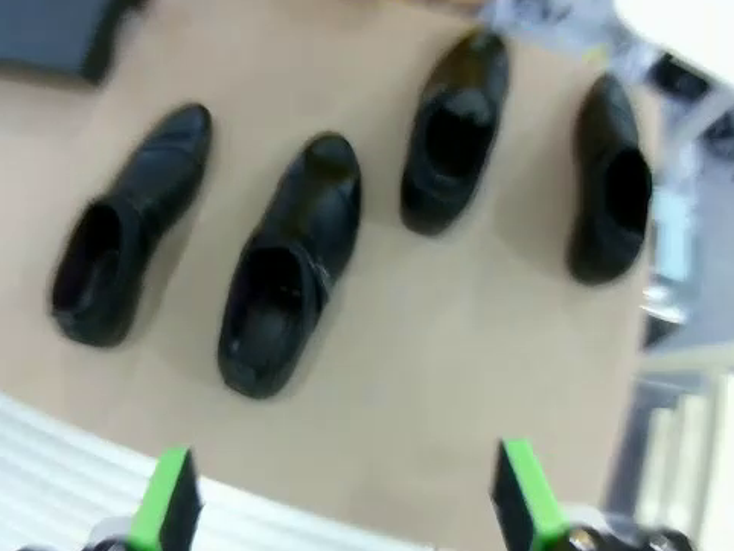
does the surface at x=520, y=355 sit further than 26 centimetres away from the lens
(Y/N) Y.
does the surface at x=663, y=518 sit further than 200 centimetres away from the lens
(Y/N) N.
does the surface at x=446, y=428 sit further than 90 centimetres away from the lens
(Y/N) N.
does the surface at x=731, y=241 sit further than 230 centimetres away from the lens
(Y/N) N.
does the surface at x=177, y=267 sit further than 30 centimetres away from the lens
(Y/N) Y.
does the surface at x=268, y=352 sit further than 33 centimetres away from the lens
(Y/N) Y.
